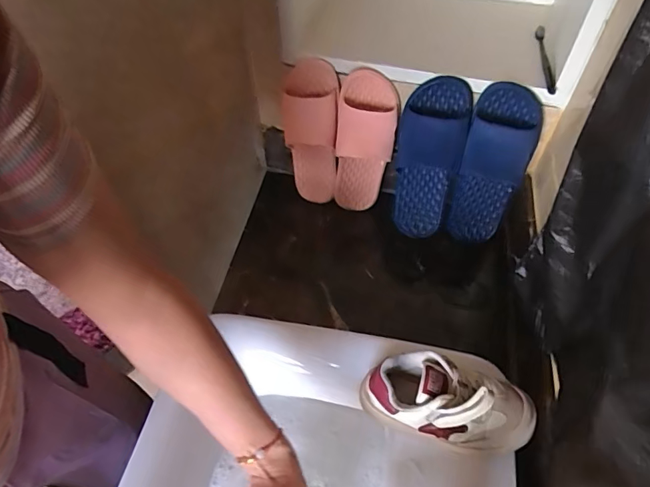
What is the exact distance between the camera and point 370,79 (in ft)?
2.447

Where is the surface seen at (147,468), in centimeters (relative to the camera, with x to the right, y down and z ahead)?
(-21.4, 27.1, 55.0)

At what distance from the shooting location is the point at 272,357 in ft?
2.123

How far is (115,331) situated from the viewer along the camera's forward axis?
15.69 inches

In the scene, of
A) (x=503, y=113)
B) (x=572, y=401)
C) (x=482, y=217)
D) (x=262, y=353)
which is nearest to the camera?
(x=572, y=401)

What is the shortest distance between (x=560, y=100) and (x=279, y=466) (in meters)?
0.630

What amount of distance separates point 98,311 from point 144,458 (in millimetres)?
268

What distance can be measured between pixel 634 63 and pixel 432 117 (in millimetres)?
372

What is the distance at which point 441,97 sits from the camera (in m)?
0.723

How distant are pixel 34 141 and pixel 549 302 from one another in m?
0.539

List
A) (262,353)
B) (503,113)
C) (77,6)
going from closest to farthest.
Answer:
(77,6) → (262,353) → (503,113)

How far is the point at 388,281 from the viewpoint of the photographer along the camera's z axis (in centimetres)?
80.4

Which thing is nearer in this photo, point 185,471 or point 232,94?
point 185,471

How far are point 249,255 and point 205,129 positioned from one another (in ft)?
0.827

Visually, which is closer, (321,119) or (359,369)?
(359,369)

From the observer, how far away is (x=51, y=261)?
317 mm

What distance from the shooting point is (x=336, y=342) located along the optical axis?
63.3 centimetres

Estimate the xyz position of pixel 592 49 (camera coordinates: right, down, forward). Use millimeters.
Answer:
(361, -262, 617)

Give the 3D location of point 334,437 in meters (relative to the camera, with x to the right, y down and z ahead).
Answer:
(0.012, 0.253, 0.598)

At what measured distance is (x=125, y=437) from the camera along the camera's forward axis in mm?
691

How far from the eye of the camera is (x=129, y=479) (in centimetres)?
54.2

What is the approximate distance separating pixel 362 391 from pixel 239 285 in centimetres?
31.8

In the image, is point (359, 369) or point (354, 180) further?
point (354, 180)
